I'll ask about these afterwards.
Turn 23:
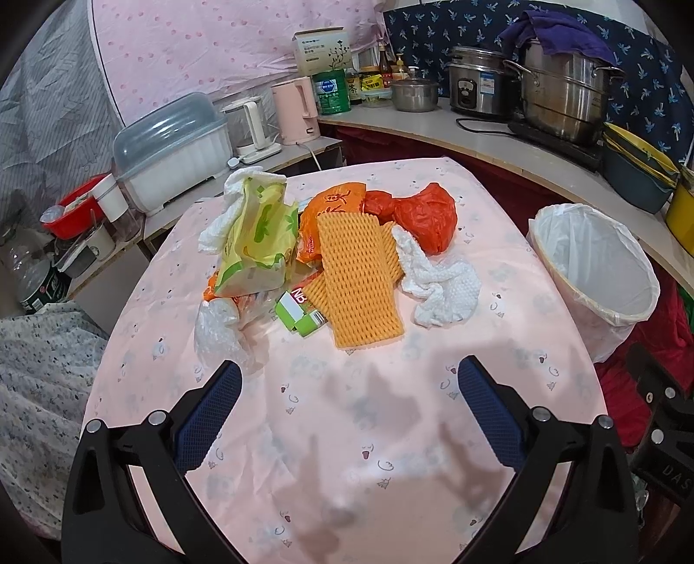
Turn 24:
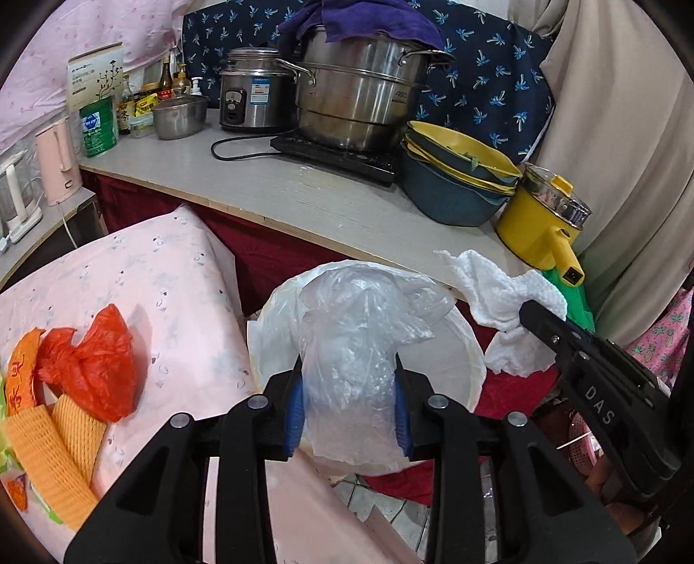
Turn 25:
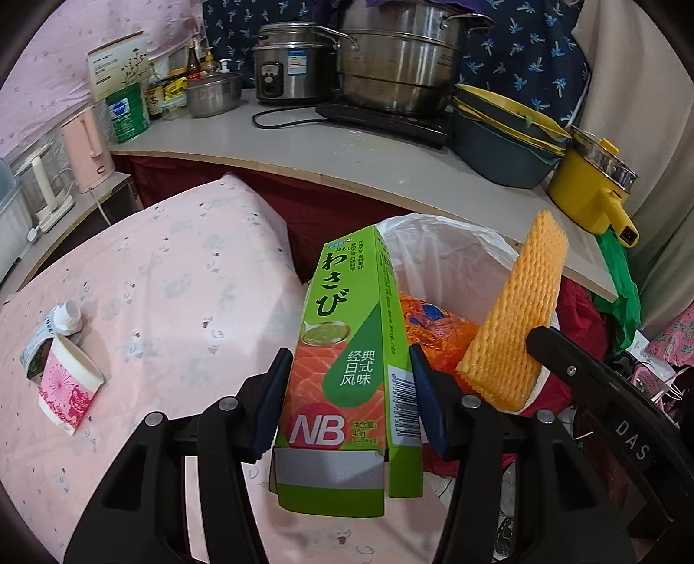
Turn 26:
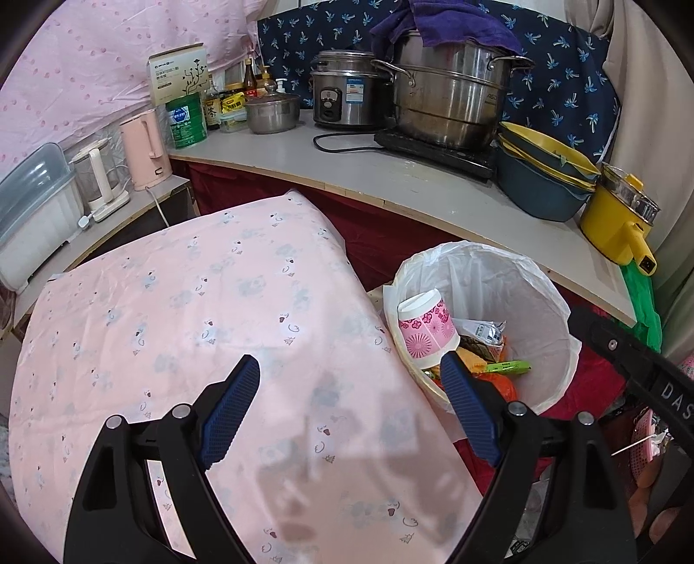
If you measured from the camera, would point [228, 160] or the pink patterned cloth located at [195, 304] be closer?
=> The pink patterned cloth located at [195, 304].
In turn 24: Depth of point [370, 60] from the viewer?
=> 0.349 m.
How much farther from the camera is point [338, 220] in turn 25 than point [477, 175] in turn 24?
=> 0.172 m.
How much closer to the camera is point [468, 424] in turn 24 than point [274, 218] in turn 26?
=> 0.345 m.
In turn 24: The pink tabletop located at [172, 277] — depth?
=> 0.291 m.
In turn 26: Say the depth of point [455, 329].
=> 0.341 m.
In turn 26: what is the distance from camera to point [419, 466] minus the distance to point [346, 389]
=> -0.051 m.
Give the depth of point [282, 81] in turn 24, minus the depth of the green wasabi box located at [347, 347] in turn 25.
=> 0.438 m.
